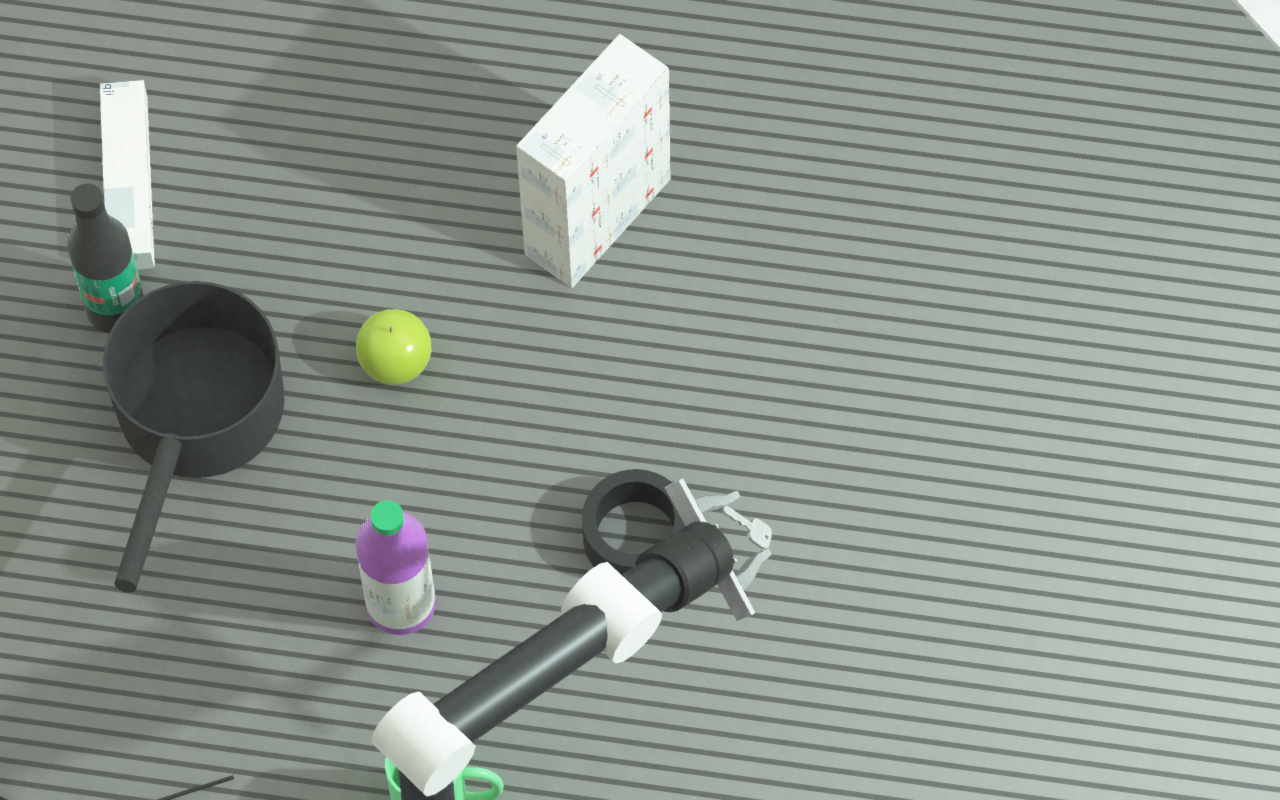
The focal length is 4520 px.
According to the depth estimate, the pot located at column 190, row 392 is 14.6 ft from the camera.
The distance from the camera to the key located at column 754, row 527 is 13.3 ft.
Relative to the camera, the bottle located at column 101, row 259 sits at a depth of 14.3 ft.
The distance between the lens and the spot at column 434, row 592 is 14.2 ft.
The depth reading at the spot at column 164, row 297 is 14.5 ft.
